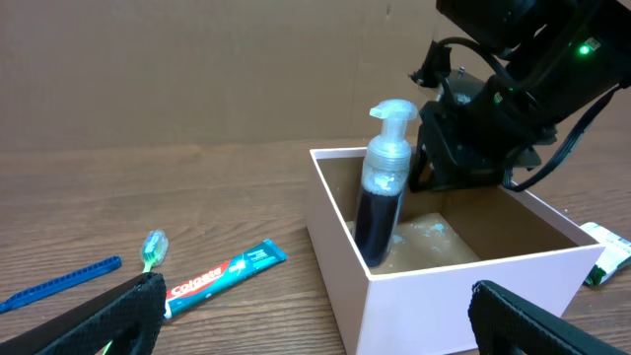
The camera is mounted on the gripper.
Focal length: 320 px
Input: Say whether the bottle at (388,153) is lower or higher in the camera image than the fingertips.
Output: higher
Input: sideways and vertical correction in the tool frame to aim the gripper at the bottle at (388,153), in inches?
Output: right by 2.6; down by 1.3
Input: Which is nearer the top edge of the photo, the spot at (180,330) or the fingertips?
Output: the fingertips
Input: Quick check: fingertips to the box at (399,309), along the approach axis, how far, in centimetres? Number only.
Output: 8.3
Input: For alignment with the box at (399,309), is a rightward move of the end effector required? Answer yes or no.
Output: yes
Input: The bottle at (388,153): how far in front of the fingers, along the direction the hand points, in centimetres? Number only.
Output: 19.5
